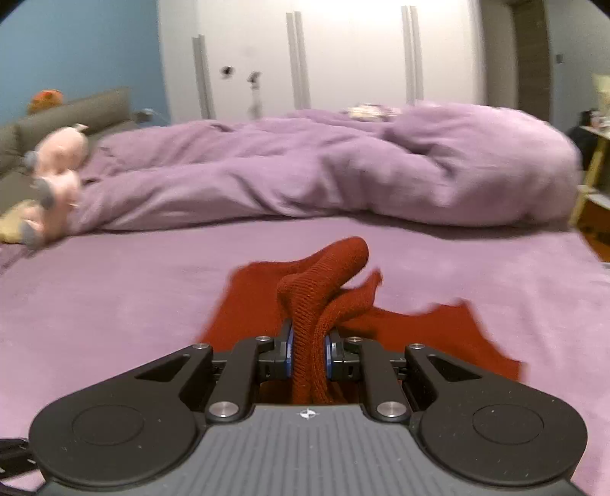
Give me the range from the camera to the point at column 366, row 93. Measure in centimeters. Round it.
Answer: about 168 cm
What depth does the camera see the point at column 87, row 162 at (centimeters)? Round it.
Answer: about 80 cm
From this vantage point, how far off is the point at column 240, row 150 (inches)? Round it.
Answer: about 26 in
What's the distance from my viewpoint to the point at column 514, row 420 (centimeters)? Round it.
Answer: about 4 cm
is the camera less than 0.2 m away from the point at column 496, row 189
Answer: no
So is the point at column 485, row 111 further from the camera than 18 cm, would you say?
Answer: yes
